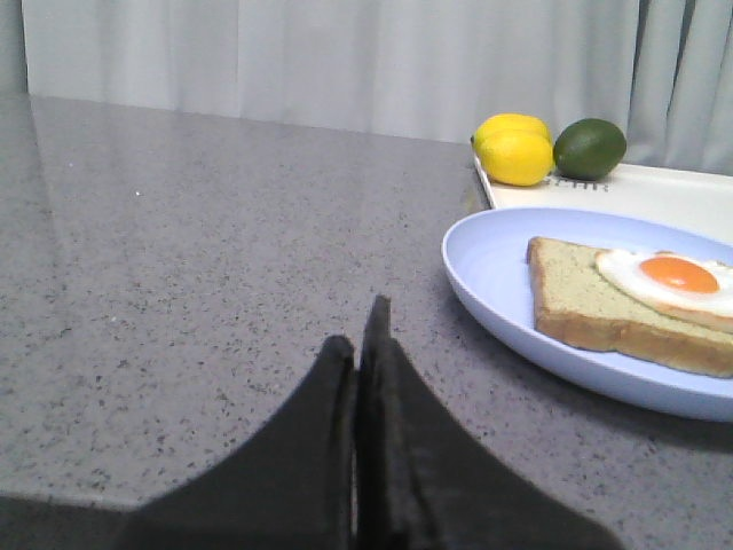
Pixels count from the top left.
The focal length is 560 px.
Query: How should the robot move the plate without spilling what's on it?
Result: Grip it firmly by the rim and keep it level while moving it slowly.
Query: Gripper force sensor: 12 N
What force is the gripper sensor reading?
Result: 12 N
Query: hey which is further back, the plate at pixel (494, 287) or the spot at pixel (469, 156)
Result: spot at pixel (469, 156)
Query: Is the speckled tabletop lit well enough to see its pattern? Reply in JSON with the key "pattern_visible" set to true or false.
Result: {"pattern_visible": true}
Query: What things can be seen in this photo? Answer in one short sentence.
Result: A speckled tabletop holds a pale blue plate with toast and a fried egg, with yellow and dark green fruit-like items on a white surface behind it, and dark gripper fingers are in front.
